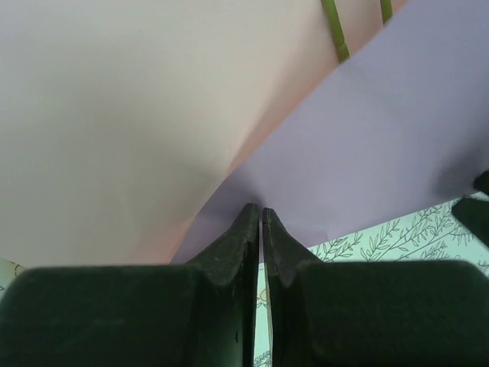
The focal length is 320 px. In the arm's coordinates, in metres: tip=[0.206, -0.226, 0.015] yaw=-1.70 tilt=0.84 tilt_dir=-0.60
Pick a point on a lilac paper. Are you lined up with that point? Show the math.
Lilac paper: pixel (392, 139)
Going straight down, the gripper lands at: (259, 212)
Offset right in the picture ≈ 0.079 m
Offset up in the picture ≈ 0.033 m
Picture right, in the arm's axes = (cos(yaw), sin(yaw)) = (cos(-1.70), sin(-1.70)) = (-0.129, -0.992)
Picture up, in the arm's axes = (-sin(yaw), cos(yaw)) = (0.992, -0.129)
Move = offset right × picture right + offset up × picture up = 0.079 × (-0.129, -0.992) + 0.033 × (0.992, -0.129) = (0.023, -0.083) m
Goal = tip + move = (0.206, -0.226) + (0.023, -0.083) = (0.229, -0.309) m
Distance to move = √(0.023² + (-0.083)²) = 0.086 m
Lined up (within 0.02 m)? 0.086 ≥ 0.02, so no
